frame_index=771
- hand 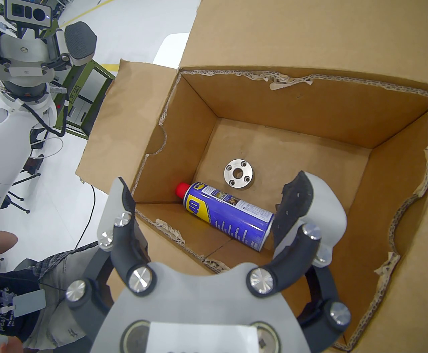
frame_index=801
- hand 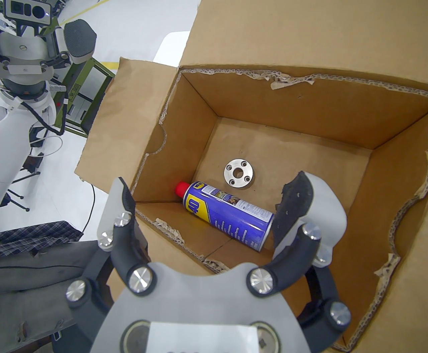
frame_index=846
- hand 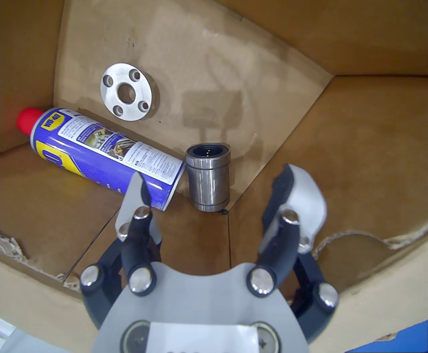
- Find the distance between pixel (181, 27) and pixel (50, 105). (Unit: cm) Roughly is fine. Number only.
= 19
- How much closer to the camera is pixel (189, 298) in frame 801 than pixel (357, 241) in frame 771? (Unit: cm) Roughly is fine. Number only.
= 12
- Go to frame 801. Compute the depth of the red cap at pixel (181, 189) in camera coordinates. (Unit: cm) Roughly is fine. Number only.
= 33
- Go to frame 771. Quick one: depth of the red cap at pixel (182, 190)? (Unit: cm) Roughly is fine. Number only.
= 33
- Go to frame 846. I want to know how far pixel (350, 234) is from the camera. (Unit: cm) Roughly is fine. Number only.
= 8
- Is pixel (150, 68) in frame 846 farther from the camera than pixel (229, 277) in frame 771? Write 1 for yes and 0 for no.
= 1
